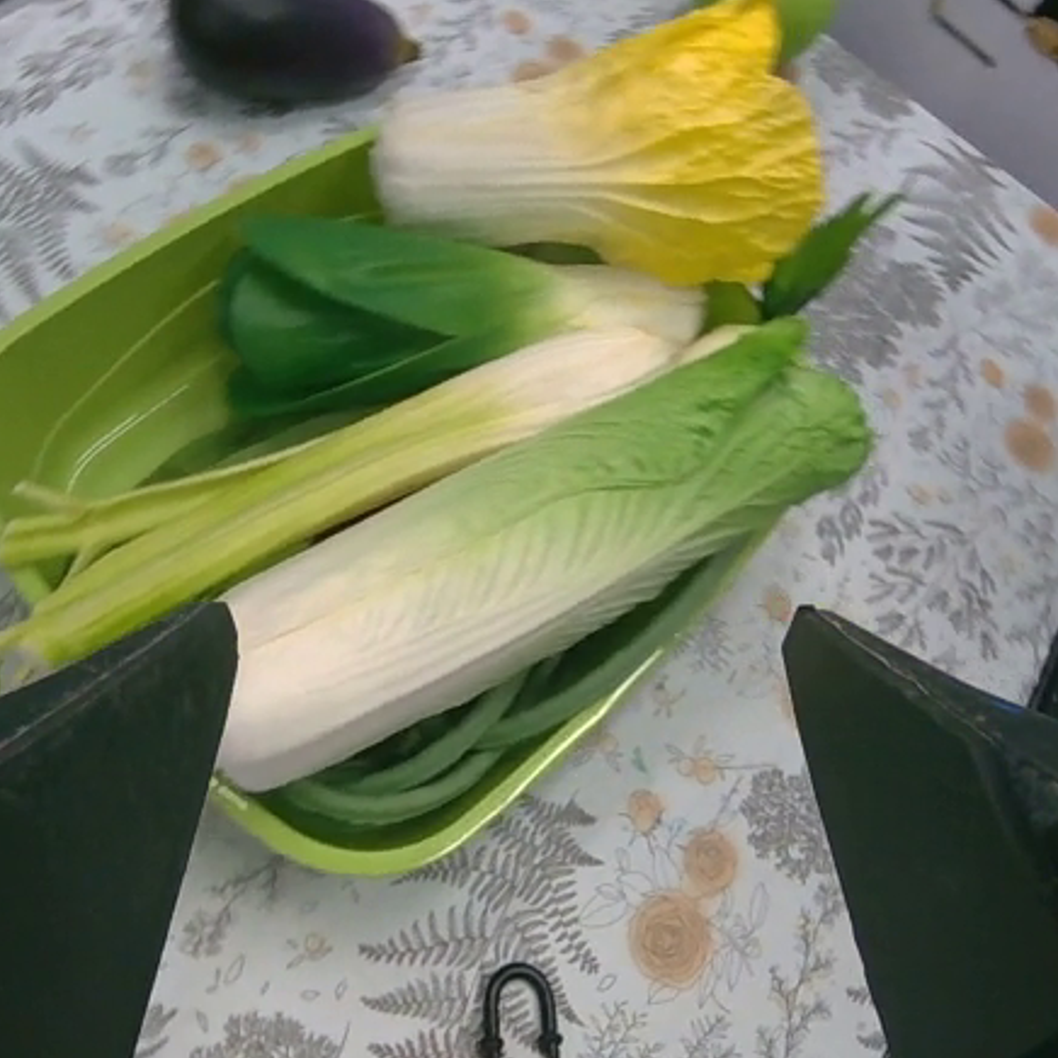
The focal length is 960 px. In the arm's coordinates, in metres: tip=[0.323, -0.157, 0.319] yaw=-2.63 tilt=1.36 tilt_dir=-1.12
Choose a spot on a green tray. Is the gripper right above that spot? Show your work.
Green tray: at (103, 399)
Going straight down, the gripper lands at: (351, 835)
Offset right in the picture: about -0.126 m
Offset up in the picture: about 0.194 m
Picture right, in the arm's axes = (cos(yaw), sin(yaw)) = (cos(-2.63), sin(-2.63)) = (-0.872, -0.490)
Picture up, in the arm's axes = (-sin(yaw), cos(yaw)) = (0.490, -0.872)
Move = offset right * picture right + offset up * picture up = -0.126 * (-0.872, -0.490) + 0.194 * (0.490, -0.872) = (0.205, -0.107) m
New position = tip + move = (0.323, -0.157) + (0.205, -0.107) = (0.528, -0.264) m
Distance to move = sqrt(0.205^2 + (-0.107)^2) = 0.231 m
Lined up (within 0.02 m)? 0.231 >= 0.02, so no
